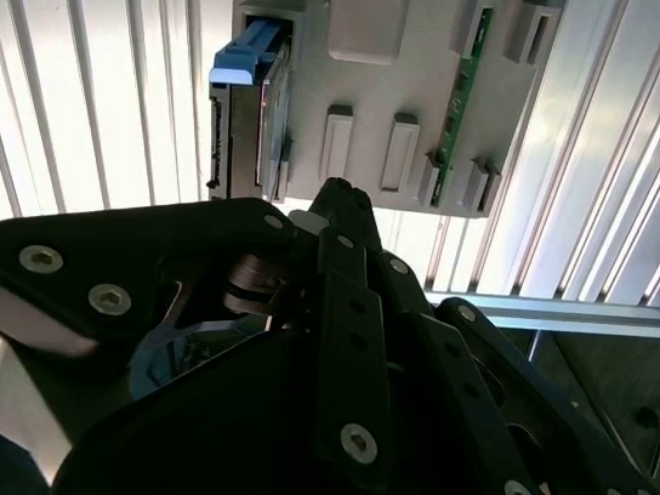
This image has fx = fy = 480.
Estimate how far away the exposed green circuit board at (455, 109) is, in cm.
31.4
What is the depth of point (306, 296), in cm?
10.6
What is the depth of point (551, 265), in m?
0.415
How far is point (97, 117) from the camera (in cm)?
35.7
